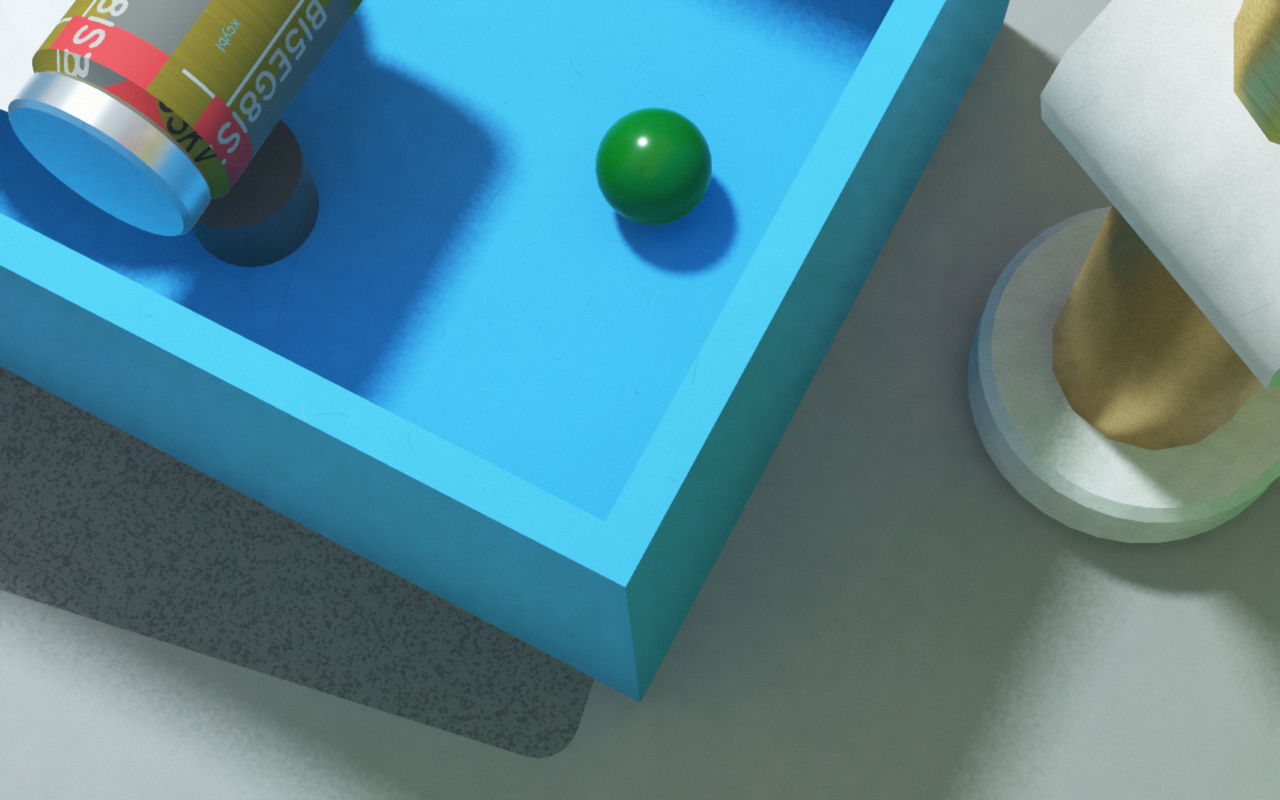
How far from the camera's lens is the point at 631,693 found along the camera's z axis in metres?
0.67

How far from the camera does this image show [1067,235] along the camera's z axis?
697 mm

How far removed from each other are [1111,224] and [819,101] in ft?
0.62

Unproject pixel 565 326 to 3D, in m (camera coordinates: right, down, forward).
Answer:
(-0.027, -0.027, 0.725)

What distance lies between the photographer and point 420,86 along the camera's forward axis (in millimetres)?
758

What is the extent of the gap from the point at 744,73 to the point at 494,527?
0.28 meters

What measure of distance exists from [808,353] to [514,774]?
0.17 m

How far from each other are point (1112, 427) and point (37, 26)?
410 millimetres

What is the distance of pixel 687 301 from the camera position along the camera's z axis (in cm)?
72.7

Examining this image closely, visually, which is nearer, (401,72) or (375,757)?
(375,757)

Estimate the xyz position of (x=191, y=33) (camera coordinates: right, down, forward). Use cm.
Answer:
(-14.1, -11.5, 61.9)

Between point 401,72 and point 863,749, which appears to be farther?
point 401,72

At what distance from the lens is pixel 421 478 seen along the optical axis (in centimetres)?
53.2

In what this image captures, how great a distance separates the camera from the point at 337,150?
0.75 m

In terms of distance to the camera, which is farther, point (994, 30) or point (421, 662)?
point (994, 30)

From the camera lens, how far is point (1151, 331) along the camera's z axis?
1.930 ft

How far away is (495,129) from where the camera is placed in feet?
2.46

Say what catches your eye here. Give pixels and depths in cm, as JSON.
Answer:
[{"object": "jar", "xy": [167, 97], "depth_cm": 61.3}]
